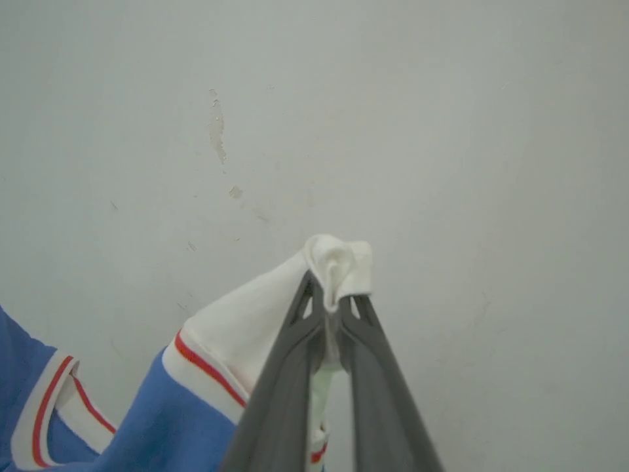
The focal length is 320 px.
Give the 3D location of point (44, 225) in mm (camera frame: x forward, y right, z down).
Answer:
(477, -390, -16)

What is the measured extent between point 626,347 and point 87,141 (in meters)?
0.73

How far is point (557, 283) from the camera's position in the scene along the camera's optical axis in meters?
0.36

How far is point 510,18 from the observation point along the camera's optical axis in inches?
13.14

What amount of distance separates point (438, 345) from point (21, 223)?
2.008 ft

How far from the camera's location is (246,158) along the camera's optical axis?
0.41 m

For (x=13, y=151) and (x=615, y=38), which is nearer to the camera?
(x=615, y=38)

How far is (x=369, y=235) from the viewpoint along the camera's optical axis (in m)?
0.39

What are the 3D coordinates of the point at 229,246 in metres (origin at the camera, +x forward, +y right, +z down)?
(0.427, -0.111, 0.014)

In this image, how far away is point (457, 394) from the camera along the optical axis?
40.0 centimetres

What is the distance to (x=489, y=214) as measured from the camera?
1.192 ft

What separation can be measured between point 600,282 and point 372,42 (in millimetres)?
382

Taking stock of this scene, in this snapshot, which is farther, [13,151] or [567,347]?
[13,151]

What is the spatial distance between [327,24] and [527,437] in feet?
1.86

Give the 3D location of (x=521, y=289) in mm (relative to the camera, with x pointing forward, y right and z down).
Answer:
(366, 243, 63)

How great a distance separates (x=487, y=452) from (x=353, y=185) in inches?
15.38

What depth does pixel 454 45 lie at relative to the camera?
34.8 cm

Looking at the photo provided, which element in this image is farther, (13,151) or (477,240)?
(13,151)

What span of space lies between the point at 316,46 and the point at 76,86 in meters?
0.33

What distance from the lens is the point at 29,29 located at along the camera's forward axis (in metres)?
0.43

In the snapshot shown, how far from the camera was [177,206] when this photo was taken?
0.44 metres
